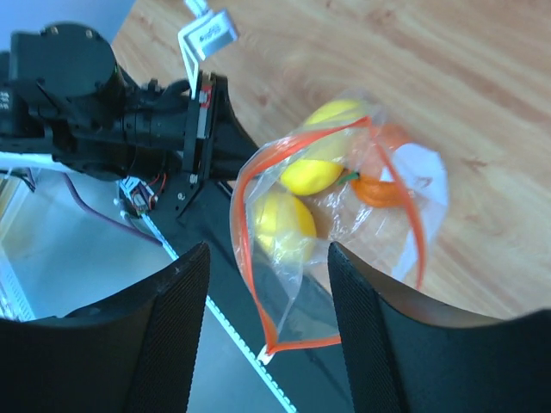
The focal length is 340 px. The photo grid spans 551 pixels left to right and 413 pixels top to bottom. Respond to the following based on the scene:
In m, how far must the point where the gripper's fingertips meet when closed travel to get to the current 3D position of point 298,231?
0.199

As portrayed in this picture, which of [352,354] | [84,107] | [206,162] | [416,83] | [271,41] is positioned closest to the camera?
[352,354]

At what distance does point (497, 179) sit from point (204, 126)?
0.917ft

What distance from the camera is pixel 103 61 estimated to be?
9.22 inches

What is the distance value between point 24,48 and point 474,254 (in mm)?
403

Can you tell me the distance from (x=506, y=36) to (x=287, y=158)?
0.269 meters

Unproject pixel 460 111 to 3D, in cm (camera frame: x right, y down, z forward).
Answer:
(18.9, -9.4, 33.2)

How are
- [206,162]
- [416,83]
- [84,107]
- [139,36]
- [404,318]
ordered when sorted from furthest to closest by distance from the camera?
1. [139,36]
2. [416,83]
3. [206,162]
4. [84,107]
5. [404,318]

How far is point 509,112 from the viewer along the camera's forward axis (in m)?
0.312

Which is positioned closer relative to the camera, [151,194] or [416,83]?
[416,83]

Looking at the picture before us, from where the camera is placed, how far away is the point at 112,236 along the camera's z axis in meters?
0.562

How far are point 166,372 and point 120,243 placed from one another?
0.516m

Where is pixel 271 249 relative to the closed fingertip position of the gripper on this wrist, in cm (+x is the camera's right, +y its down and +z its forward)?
(0.1, 2.4, 18.4)

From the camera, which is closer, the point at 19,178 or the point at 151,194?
the point at 151,194

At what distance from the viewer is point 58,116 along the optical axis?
27.6 cm

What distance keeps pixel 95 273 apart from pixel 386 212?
49.3 cm

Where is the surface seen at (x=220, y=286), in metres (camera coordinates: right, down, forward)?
(-0.068, 0.110, 0.447)

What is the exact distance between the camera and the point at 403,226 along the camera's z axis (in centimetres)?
35.0

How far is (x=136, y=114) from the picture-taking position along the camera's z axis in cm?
29.8

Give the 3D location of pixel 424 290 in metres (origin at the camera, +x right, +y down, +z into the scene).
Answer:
(0.155, 0.087, 0.336)

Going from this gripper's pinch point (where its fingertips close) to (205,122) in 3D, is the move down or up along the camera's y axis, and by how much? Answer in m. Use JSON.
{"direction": "up", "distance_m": 0.095}

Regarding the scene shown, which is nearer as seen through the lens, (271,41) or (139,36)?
(271,41)

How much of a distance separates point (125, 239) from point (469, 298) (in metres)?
0.489

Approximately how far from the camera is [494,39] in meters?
0.322

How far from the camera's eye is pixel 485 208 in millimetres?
316

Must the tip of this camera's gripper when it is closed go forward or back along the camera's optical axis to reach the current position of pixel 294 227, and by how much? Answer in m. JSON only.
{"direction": "forward", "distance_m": 0.196}

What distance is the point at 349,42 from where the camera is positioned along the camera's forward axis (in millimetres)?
391
